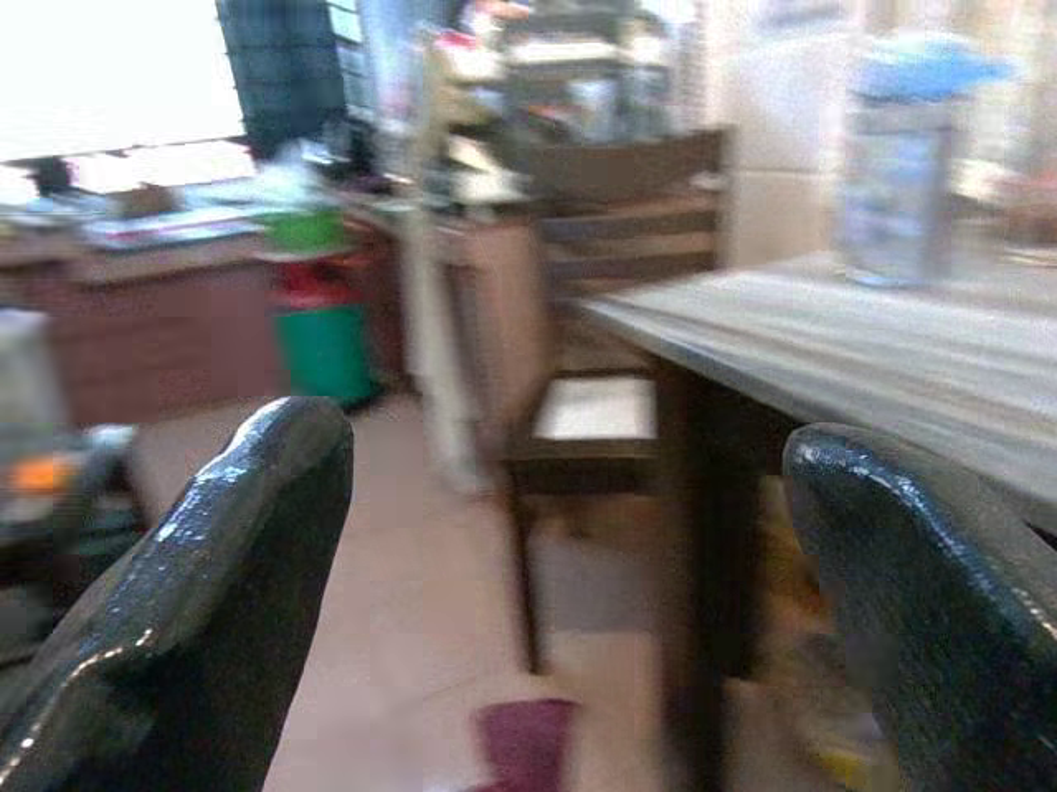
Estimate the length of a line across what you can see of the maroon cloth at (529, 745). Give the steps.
True size ≈ 11.7 cm
Edges: (484, 745), (567, 745)
Size in the image = 567 − 484 = 83 px
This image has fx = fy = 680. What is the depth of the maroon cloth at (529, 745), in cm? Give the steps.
Distance from the camera = focal length × true size ÷ size in the image = 680 × 11.7 ÷ 83 = 95.9 cm
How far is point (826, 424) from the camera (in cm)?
9.8
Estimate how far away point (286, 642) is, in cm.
7.5
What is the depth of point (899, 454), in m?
0.08
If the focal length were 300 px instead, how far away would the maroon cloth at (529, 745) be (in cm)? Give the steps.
Distance from the camera = focal length × true size ÷ size in the image = 300 × 11.7 ÷ 83 = 42.3 cm
